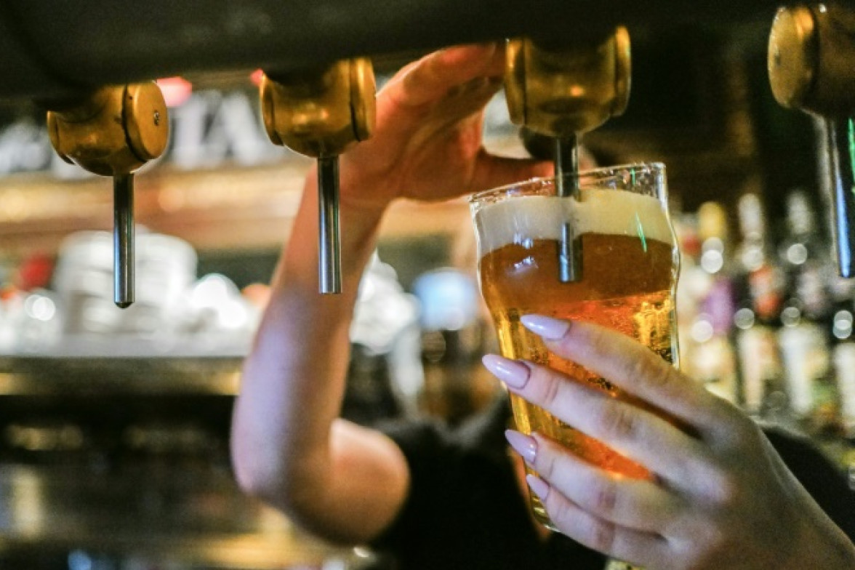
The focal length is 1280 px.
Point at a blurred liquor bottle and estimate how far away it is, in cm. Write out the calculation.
Position in the image: (808, 322)
Endpoints: (797, 191), (815, 433)
Apparent size = √((815 − 797)² + (433 − 191)²) = 243 px
Real size ≈ 27.1 cm
Depth = focal length × real size / apparent size = 1280 × 27.1 / 243 = 142.7 cm
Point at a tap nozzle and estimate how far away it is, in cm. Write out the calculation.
Position in the image: (568, 106)
Endpoints: (562, 281), (570, 41)
Apparent size = √((570 − 562)² + (281 − 41)²) = 240 px
Real size ≈ 9.2 cm
Depth = focal length × real size / apparent size = 1280 × 9.2 / 240 = 49.1 cm
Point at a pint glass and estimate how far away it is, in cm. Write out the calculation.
Position in the image: (601, 283)
Endpoints: (551, 525), (587, 173)
Apparent size = √((587 − 551)² + (525 − 173)²) = 354 px
Real size ≈ 15.9 cm
Depth = focal length × real size / apparent size = 1280 × 15.9 / 354 = 57.5 cm
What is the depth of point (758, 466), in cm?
54.1
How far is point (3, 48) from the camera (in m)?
0.519
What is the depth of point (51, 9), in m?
0.508
